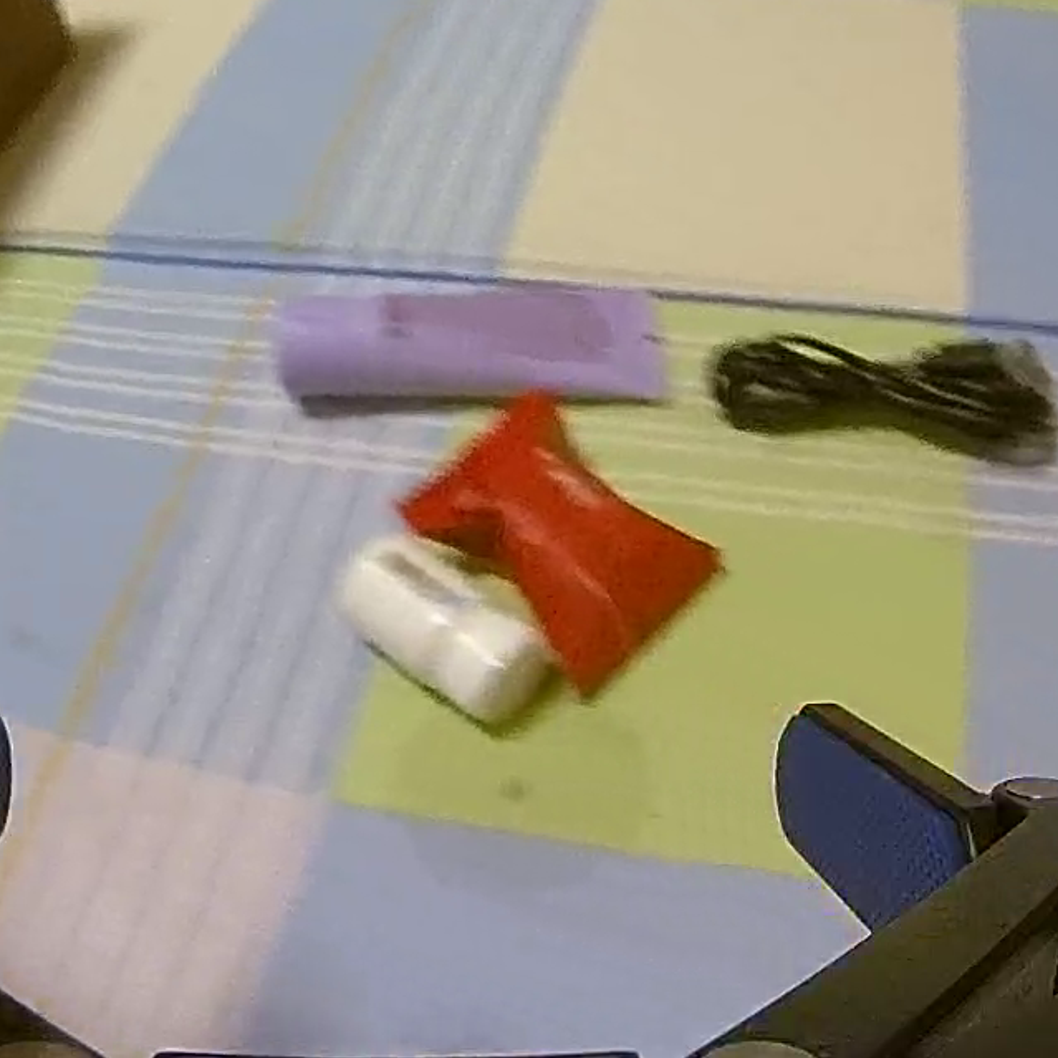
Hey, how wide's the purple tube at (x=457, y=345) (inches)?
1.2 inches
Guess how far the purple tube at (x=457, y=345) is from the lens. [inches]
13.5 inches
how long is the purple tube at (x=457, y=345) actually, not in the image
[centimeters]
11.1 centimeters
